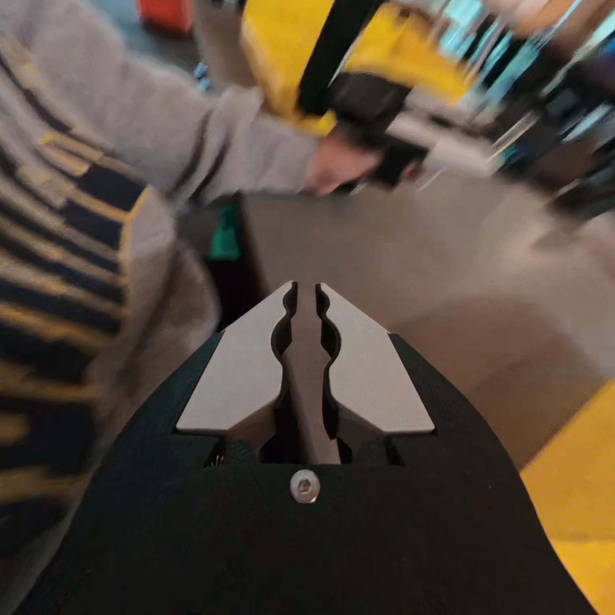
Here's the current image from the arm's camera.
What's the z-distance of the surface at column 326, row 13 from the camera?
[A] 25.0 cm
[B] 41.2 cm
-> B
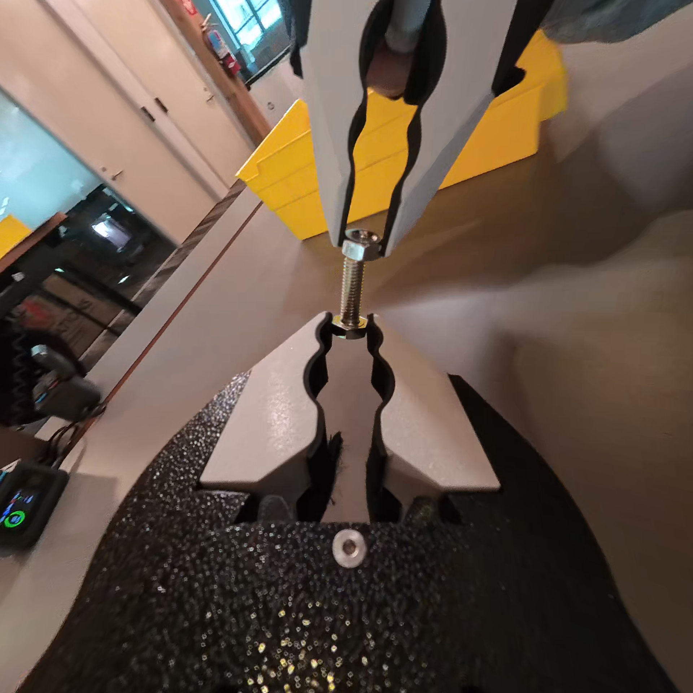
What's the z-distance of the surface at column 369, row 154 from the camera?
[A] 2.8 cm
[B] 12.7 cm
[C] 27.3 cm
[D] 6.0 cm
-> C
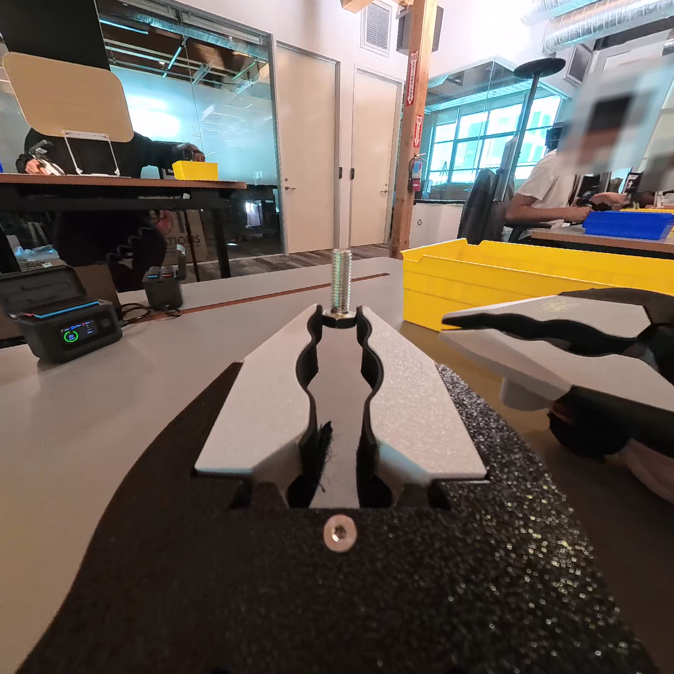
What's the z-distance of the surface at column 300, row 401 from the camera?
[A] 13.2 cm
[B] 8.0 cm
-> B
